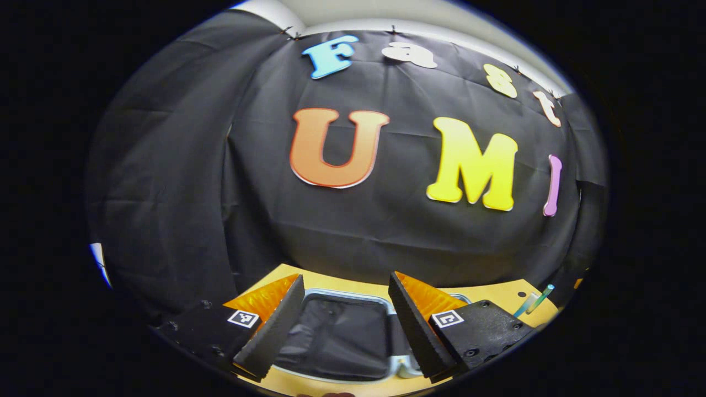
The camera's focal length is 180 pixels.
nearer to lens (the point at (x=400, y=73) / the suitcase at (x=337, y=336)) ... the suitcase at (x=337, y=336)
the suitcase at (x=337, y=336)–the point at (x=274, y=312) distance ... 284 millimeters
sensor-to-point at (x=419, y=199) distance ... 489 millimeters
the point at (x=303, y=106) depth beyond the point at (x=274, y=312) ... 448 millimeters
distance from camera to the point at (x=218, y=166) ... 485 millimeters
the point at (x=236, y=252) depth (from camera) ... 527 millimeters
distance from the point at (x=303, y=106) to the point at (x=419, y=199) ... 522 millimeters
